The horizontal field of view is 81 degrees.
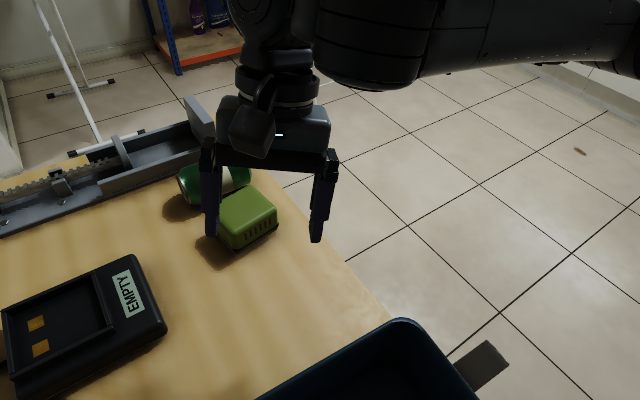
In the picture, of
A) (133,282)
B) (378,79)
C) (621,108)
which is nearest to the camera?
(378,79)

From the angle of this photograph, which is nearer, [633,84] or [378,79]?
[378,79]

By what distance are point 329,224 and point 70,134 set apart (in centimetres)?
149.8

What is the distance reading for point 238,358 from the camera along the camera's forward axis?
0.469 meters

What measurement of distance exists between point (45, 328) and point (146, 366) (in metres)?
0.127

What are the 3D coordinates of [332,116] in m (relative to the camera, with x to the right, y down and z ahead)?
(0.075, -0.500, 2.239)

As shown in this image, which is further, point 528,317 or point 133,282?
point 528,317

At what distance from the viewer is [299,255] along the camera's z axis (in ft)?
1.902

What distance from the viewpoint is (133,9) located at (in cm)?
249.6

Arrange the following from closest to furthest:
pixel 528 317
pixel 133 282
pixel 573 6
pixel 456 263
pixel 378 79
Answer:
pixel 378 79 → pixel 573 6 → pixel 133 282 → pixel 528 317 → pixel 456 263

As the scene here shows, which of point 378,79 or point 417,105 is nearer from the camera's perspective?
point 378,79

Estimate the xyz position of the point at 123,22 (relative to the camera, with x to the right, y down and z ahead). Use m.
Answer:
(-1.319, -1.191, 2.510)

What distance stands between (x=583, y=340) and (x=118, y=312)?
153.3 centimetres

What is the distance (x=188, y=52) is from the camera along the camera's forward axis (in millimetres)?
2498

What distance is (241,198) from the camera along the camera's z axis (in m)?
0.581

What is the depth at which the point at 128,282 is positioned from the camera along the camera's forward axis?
1.623 feet

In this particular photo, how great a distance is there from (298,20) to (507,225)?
5.633 ft

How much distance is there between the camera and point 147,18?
2529 millimetres

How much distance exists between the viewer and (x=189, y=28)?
275.5 centimetres

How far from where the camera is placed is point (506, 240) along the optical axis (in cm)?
164.8

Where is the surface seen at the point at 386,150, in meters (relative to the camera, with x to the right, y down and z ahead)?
(0.363, -0.270, 2.041)

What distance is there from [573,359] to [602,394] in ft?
0.393

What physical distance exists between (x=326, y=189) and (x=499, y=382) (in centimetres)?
122.1
